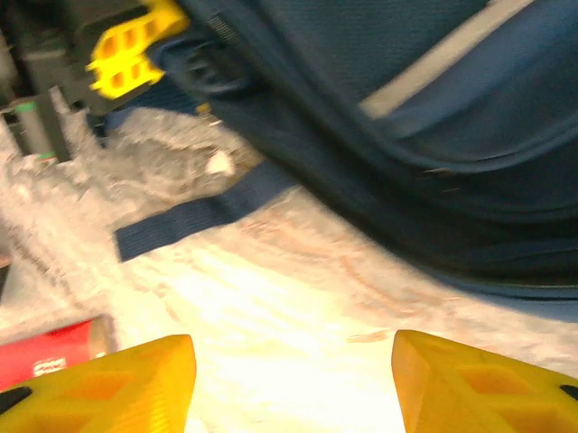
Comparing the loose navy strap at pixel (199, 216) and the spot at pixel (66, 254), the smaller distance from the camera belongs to the loose navy strap at pixel (199, 216).
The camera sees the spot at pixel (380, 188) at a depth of 18.8 centimetres.
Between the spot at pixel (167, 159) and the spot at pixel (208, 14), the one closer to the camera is the spot at pixel (208, 14).
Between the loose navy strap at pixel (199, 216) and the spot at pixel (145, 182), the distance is 5.7 centimetres.
